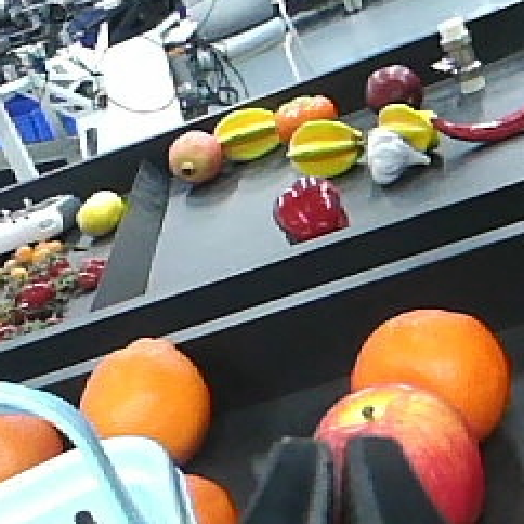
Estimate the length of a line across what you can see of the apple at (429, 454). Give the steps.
True size ~ 9.2 cm
Endpoints: (338, 402), (484, 486)
Size in pixels = sqrt((484 - 338)**2 + (486 - 402)**2) = 168 px
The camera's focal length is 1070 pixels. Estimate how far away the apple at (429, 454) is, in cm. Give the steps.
Distance from the camera = focal length * true size / size in pixels = 1070 * 9.2 / 168 = 58.6 cm
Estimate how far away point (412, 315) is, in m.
0.684
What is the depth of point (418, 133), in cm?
121.4
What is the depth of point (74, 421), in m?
0.340
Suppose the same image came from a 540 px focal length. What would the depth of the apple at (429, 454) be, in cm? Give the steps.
Distance from the camera = focal length * true size / size in pixels = 540 * 9.2 / 168 = 29.6 cm
